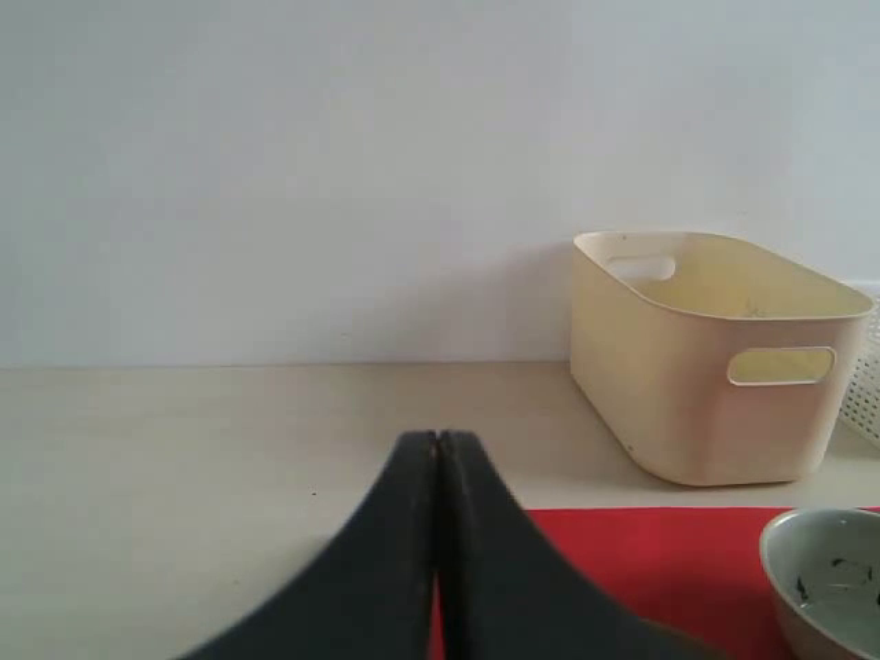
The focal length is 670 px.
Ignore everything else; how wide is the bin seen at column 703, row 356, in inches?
9.5

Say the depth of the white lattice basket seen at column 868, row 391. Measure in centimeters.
58.3

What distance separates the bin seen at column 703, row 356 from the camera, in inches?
18.2

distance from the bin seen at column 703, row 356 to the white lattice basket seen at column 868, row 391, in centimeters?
22.6

